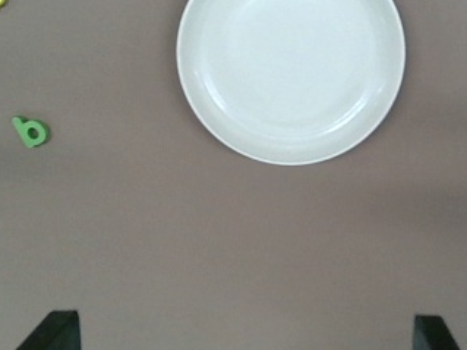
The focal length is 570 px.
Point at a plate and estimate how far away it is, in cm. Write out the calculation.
Position in the image: (290, 49)
Edge pixels: (177, 51), (404, 51)
Apparent size = 404 - 177 = 227 px
True size: about 19.8 cm
Depth = focal length * true size / apparent size = 570 * 19.8 / 227 = 49.7 cm
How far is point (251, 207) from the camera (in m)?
0.557
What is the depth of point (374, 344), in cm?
59.6
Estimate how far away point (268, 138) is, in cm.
52.7
